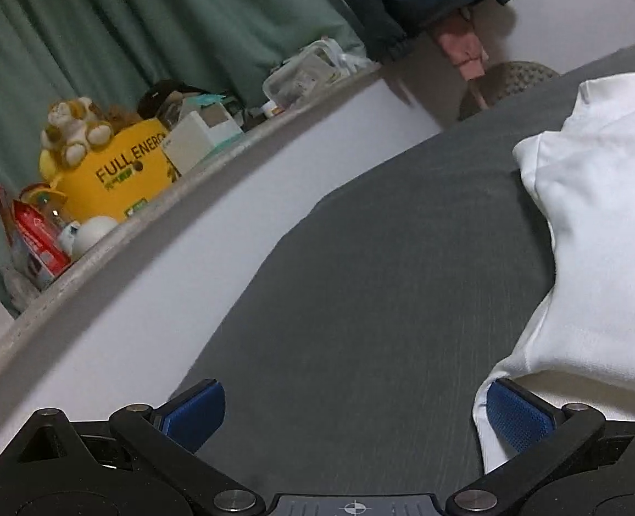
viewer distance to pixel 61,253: 78.4 cm.
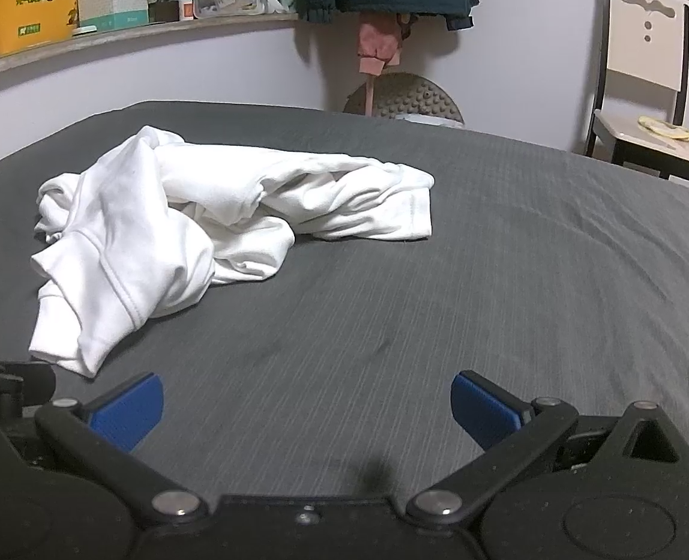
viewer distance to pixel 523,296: 27.5 cm.
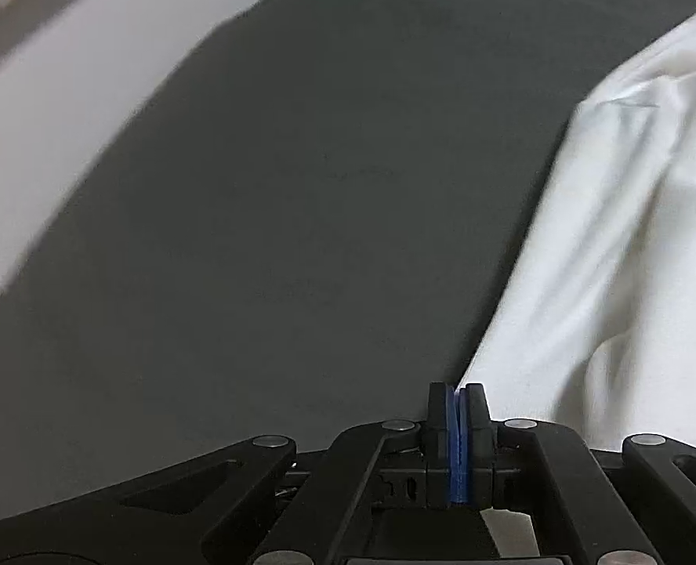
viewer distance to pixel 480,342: 20.1 cm.
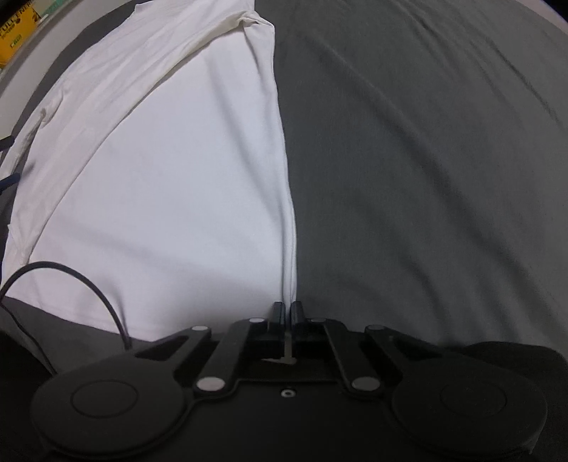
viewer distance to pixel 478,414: 3.9 cm.
